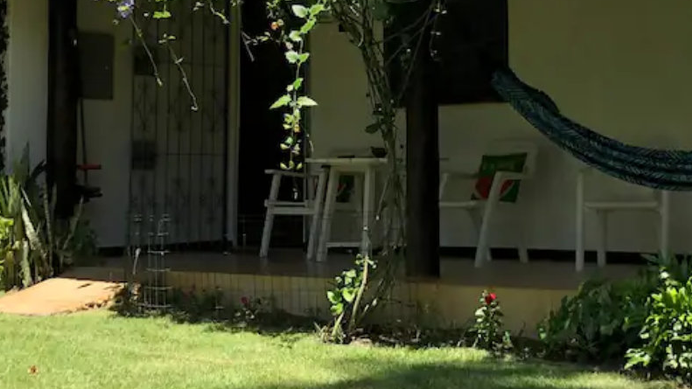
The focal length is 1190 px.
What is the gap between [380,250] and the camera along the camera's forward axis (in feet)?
21.6

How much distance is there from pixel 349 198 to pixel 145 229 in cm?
206

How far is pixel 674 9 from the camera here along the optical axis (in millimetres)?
7542

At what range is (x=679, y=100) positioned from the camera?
7.52 meters

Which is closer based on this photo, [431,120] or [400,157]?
[431,120]

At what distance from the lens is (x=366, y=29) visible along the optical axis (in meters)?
6.20

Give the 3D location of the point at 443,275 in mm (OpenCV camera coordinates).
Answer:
(572, 477, 6969)

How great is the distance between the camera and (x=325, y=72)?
947cm

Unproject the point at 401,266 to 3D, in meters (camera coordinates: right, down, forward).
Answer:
(0.32, 0.41, 6.80)

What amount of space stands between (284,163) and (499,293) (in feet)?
13.0

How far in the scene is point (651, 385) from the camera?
504 centimetres

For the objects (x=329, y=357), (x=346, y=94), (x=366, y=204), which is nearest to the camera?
(x=329, y=357)

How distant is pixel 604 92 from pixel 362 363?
3060 mm

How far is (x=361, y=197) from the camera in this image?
337 inches

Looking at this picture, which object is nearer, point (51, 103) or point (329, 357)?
point (329, 357)

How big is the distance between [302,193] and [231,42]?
1849 mm

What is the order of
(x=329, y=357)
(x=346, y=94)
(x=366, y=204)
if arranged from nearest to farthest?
1. (x=329, y=357)
2. (x=366, y=204)
3. (x=346, y=94)

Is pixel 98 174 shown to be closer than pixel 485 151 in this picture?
No

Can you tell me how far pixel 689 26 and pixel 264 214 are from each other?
165 inches

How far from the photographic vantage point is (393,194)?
658 centimetres

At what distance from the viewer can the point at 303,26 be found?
5.93m

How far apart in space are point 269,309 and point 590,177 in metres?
2.21

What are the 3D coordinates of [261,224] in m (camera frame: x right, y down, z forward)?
(-0.72, 0.26, 10.46)
